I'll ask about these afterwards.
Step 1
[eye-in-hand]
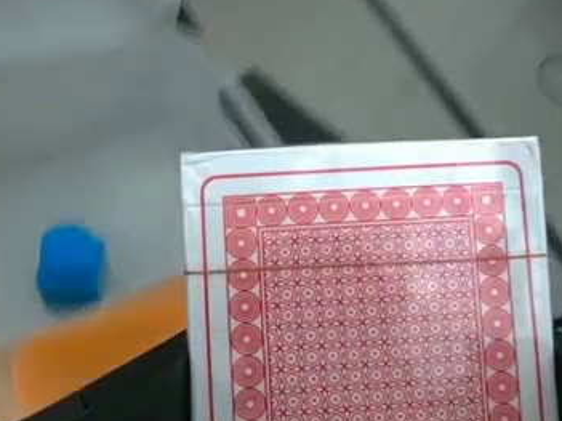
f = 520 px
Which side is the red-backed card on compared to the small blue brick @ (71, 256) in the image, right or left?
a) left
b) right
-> b)
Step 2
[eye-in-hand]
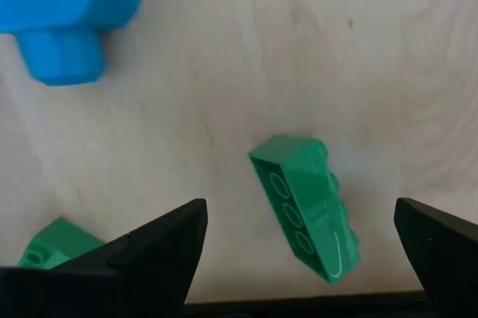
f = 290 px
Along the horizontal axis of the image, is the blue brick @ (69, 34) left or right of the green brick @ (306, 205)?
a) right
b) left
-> b)
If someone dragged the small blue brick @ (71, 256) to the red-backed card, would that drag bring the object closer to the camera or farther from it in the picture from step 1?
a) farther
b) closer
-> b)
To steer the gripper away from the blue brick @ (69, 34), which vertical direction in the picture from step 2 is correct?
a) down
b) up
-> a)
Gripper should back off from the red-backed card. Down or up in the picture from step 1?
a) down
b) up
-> a)
